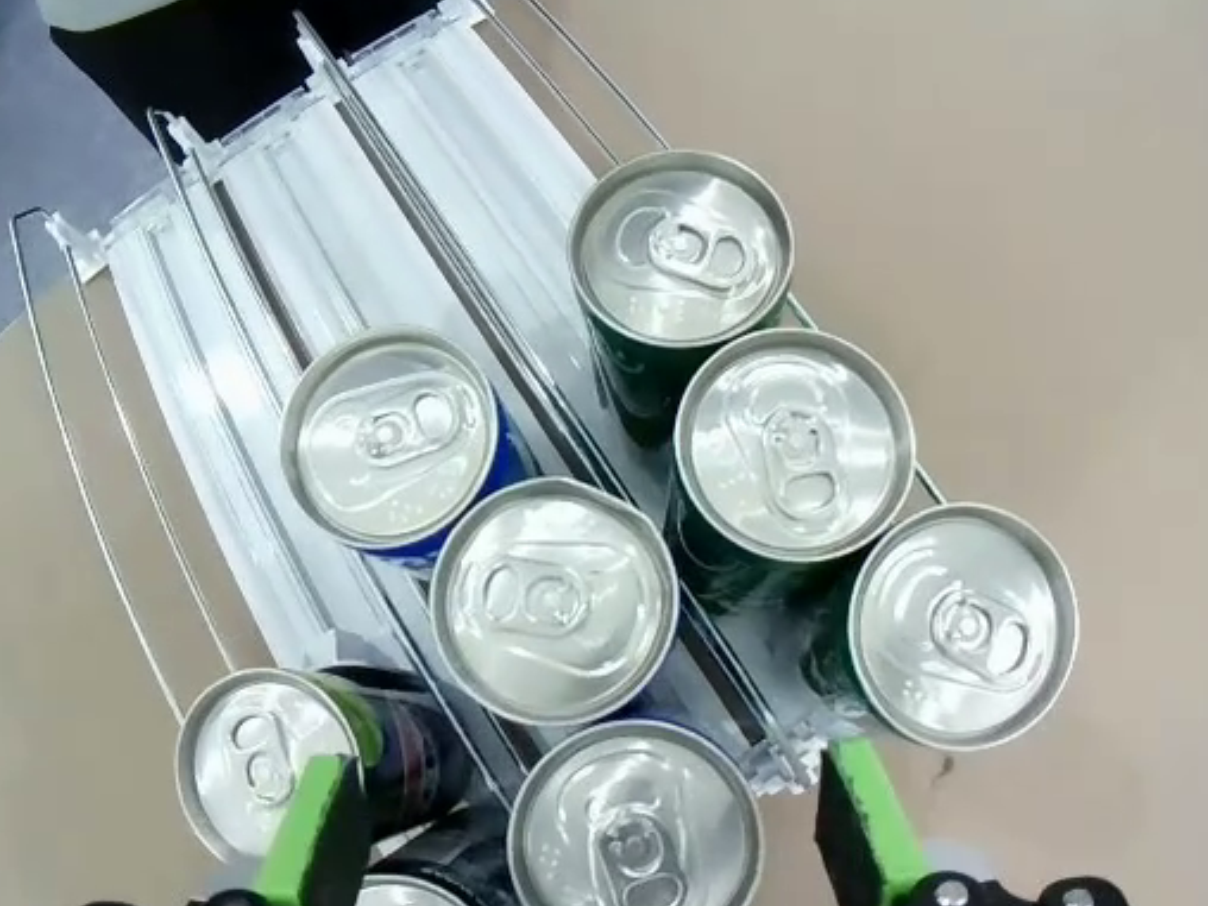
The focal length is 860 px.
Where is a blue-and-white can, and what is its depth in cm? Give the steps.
Pixel: (403, 436)
Opposite edges: (315, 517), (477, 367)
Size in pixels = sqrt((477 - 315)^2 + (517 - 367)^2) = 221 px
Actual size: about 5.0 cm
Depth = focal length * actual size / size in pixels = 860 * 5.0 / 221 = 19.5 cm
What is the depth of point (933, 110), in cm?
34.8
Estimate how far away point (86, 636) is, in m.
0.332
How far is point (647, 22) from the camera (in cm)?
37.0
